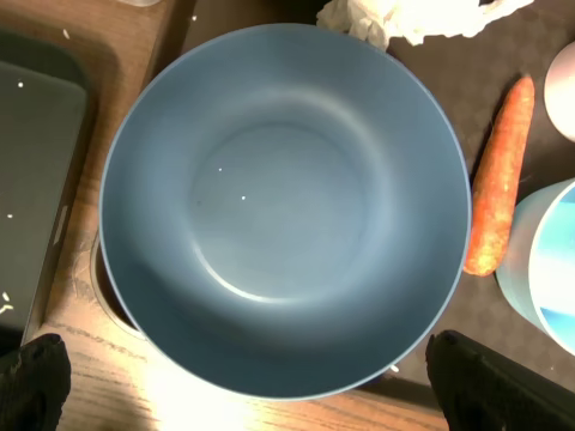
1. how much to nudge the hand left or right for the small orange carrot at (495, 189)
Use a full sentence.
Lining my fingers up with the small orange carrot at (495, 189) takes a sideways move of 16cm right.
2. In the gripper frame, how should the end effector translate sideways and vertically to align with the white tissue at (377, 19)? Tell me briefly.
Move 8cm right and 8cm up.
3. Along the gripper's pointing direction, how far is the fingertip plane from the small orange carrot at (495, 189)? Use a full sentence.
Ignoring sideways offset, the small orange carrot at (495, 189) is ahead of the fingertips along the gripper's pointing direction by 16cm.
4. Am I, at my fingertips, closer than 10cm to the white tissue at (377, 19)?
No.
